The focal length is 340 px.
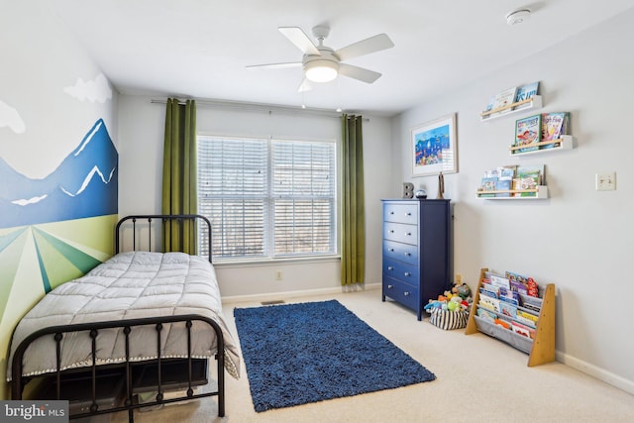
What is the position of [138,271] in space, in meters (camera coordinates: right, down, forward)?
(-1.41, 0.48, 2.65)

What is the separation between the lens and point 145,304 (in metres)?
1.76

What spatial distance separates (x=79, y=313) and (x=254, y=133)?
2.82m

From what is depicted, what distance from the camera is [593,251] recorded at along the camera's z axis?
88.3 inches

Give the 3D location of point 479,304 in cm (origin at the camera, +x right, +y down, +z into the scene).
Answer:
(142, 81, 292)

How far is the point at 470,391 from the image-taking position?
2.05m

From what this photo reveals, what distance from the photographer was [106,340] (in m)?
1.59

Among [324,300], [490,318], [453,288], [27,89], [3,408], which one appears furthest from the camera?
[324,300]

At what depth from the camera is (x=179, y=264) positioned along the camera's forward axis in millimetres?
2998

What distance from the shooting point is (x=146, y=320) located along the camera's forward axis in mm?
1597

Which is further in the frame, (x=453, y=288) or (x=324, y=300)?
(x=324, y=300)

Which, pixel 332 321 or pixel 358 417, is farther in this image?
pixel 332 321

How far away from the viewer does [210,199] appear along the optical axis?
3926 millimetres

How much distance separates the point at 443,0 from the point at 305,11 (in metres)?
0.82

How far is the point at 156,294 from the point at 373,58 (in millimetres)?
2389

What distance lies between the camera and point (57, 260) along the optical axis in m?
2.17

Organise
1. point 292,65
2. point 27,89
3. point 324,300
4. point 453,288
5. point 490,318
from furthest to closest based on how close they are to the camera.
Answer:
point 324,300 > point 453,288 > point 490,318 > point 292,65 > point 27,89

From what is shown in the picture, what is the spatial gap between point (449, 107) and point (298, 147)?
179 cm

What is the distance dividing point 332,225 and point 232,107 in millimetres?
1903

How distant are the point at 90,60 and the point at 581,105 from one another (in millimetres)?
3672

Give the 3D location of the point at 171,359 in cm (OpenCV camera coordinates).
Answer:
(-73, 74, 169)

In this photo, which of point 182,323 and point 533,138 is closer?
point 182,323

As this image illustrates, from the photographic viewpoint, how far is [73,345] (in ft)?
5.10
